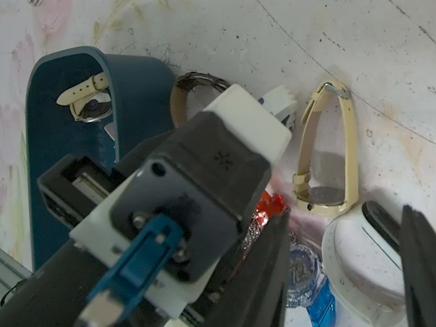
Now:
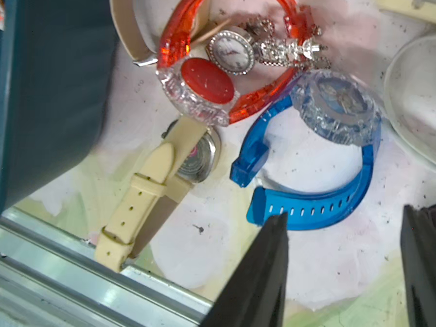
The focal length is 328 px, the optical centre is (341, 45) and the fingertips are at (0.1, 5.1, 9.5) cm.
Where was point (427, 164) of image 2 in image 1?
[359, 318]
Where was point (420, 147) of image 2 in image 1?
[354, 302]
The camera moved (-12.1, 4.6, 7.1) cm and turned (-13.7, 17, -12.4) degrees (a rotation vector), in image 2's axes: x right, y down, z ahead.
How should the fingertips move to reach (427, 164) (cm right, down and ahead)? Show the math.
Match in image 1: (359, 318)
Lens distortion: small
Without the rotation = (359, 318) rotated by (13.7, -17, 12.4) degrees = (219, 203)
Disparity in x = 219 - 427 = -208 px
Pixels from centre = 219 - 341 = -122 px
Depth = (focal length · move right - pixels from centre · move ahead) / disparity = (328 · (-12.1) - (-122) · 7.1) / (-208) = (-3968.8 - (-866.2)) / (-208) = -3102.6 / (-208) = 14.9 cm
Right of the camera ≈ 3.9 cm
Down from the camera ≈ 5.0 cm
From the fingertips = (right, down, depth) - fingertips = (3.9, 5.0, 14.9) - (0.1, 5.1, 9.5) = (3.8, -0.1, 5.4) cm
Would closing now pinch that exact spot? no
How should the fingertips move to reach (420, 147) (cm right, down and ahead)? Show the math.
Match in image 1: (354, 302)
Lens distortion: small
Without the rotation = (354, 302) rotated by (13.7, -17, 12.4) degrees = (217, 191)
Disparity in x = 217 - 420 = -203 px
Pixels from centre = 217 - 341 = -124 px
Depth = (focal length · move right - pixels from centre · move ahead) / disparity = (328 · (-12.1) - (-124) · 7.1) / (-203) = (-3968.8 - (-880.4)) / (-203) = -3088.4 / (-203) = 15.2 cm
Right of the camera ≈ 3.7 cm
Down from the camera ≈ 4.4 cm
From the fingertips = (right, down, depth) - fingertips = (3.7, 4.4, 15.2) - (0.1, 5.1, 9.5) = (3.6, -0.7, 5.7) cm
Would closing now pinch that exact spot? no
